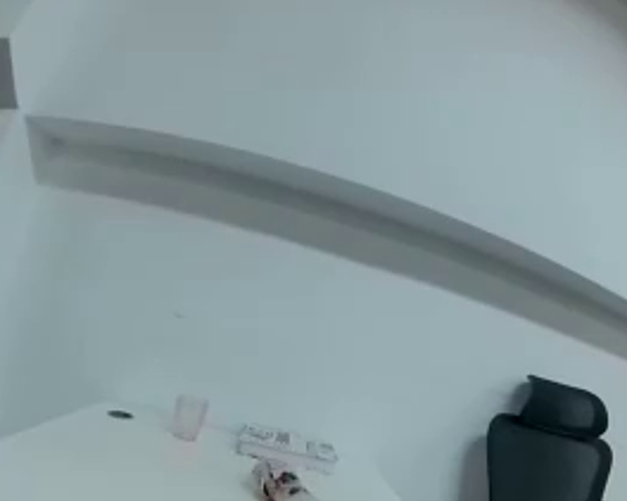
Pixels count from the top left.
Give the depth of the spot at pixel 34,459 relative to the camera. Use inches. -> 17.1
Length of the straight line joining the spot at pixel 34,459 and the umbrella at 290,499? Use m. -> 0.433
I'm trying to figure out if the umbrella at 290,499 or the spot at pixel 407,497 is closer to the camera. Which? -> umbrella at 290,499
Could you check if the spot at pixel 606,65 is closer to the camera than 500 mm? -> No.
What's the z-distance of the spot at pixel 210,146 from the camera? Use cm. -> 93.4
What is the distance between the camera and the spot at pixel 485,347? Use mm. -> 1012
